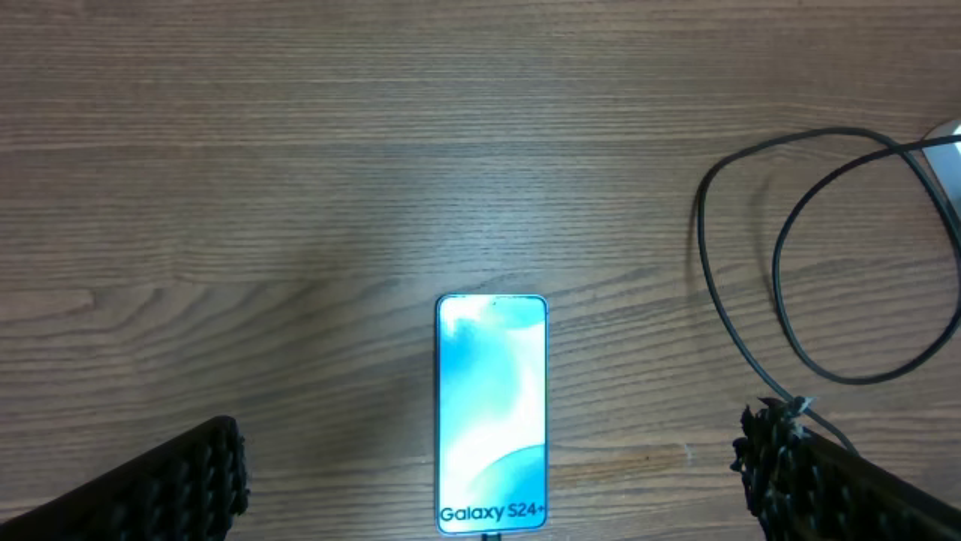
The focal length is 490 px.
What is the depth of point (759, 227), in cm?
37.3
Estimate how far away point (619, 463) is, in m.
0.35
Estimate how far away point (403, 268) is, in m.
0.33
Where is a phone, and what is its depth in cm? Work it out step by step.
Location: (491, 325)
Edges: (437, 414), (545, 414)
Span in pixels = 545 - 437 = 108 px
True span ≈ 7.3 cm
Distance from the camera = focal length · true span / span in pixels = 490 · 7.3 / 108 = 33.1 cm
